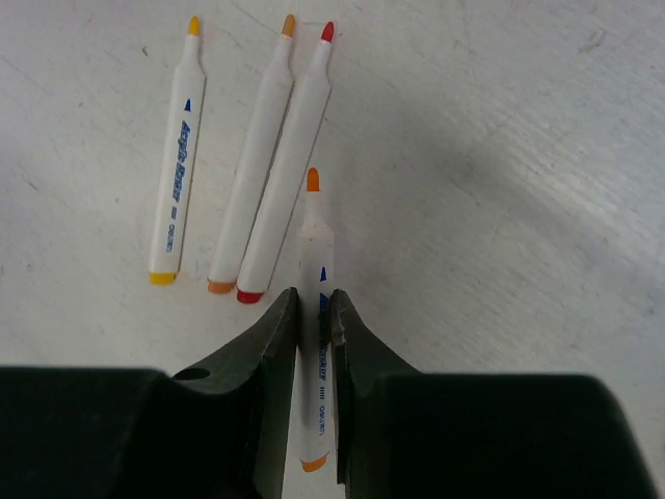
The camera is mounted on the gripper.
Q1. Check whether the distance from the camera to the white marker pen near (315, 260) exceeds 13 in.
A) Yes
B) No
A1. B

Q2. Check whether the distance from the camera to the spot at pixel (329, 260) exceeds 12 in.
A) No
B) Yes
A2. A

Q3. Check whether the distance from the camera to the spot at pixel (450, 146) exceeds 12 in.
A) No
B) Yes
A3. A

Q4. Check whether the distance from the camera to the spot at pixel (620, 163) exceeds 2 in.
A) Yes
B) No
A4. A

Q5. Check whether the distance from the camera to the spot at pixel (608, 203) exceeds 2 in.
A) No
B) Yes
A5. B

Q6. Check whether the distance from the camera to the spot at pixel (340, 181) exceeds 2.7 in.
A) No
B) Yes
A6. B

